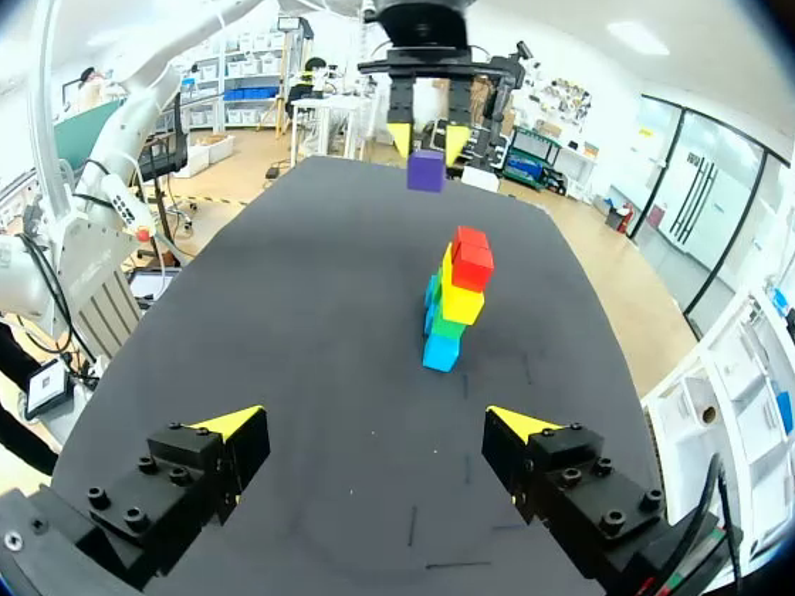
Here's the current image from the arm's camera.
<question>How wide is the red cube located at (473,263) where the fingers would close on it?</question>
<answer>To grasp the red cube located at (473,263), the gripper must open about 3.5 cm.</answer>
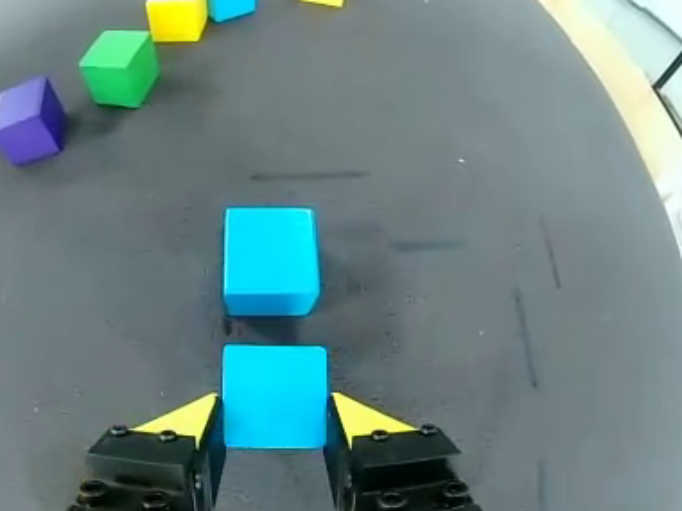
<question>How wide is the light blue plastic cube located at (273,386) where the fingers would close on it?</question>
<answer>To grasp the light blue plastic cube located at (273,386), the gripper must open about 2.9 cm.</answer>
